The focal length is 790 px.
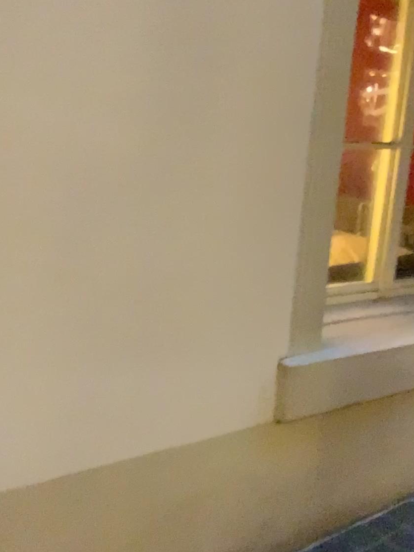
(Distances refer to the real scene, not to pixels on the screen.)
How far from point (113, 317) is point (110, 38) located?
563 millimetres

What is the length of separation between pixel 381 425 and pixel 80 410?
104 centimetres

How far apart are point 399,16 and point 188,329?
1233 mm

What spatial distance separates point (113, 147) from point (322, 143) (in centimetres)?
61

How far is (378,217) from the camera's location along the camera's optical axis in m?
2.53

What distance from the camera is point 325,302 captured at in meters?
2.38

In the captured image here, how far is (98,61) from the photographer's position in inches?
59.8

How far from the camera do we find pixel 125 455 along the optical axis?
5.72ft

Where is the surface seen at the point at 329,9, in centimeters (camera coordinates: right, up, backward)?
(29, 63, -189)

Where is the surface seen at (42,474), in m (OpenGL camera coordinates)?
(-0.34, -0.41, -1.61)

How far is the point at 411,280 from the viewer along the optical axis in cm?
279

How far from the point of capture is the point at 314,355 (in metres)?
2.10

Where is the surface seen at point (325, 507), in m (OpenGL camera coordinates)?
(0.33, -0.65, -2.24)

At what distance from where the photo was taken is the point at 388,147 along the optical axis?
253cm

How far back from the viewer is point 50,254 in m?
1.54

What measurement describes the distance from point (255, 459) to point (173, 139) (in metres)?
0.85

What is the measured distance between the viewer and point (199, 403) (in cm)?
186
